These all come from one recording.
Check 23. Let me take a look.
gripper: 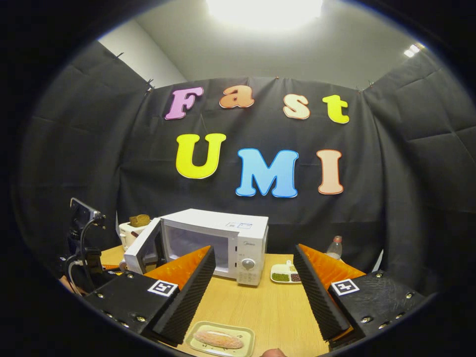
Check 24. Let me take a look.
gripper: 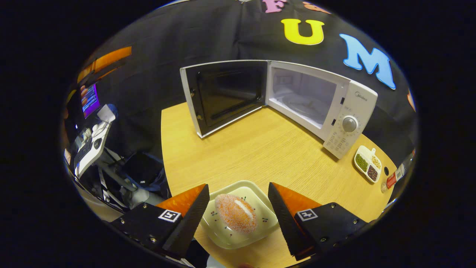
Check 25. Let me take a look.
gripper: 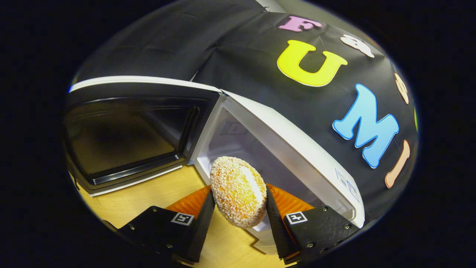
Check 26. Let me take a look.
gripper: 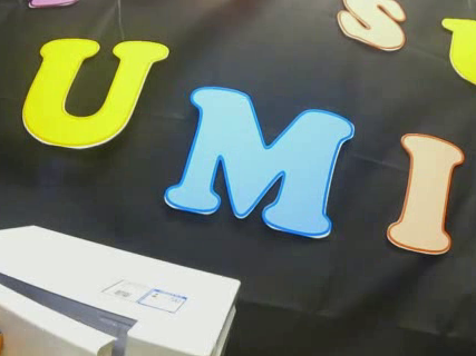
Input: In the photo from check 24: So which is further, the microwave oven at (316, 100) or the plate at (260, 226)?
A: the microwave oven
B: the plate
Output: A
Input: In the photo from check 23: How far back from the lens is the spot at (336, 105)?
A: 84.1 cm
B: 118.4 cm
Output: A
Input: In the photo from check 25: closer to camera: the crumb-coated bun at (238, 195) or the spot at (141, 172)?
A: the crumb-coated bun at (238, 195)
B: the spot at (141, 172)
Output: A
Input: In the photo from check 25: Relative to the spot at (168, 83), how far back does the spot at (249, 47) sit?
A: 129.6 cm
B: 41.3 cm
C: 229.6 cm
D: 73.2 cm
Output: B
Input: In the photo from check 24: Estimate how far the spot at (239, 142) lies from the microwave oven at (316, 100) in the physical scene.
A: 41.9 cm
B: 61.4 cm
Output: A
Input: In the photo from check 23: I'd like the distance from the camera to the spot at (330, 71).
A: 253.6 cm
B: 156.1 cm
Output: B
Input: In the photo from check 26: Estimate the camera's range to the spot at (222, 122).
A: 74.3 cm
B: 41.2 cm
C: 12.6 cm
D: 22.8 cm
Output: A
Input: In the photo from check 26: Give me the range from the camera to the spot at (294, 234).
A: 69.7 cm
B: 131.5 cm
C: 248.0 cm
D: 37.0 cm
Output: A
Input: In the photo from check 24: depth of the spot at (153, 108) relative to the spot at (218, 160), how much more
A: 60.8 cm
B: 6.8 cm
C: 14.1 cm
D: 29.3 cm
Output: A
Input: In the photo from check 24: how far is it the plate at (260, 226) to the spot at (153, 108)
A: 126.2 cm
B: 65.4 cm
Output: A
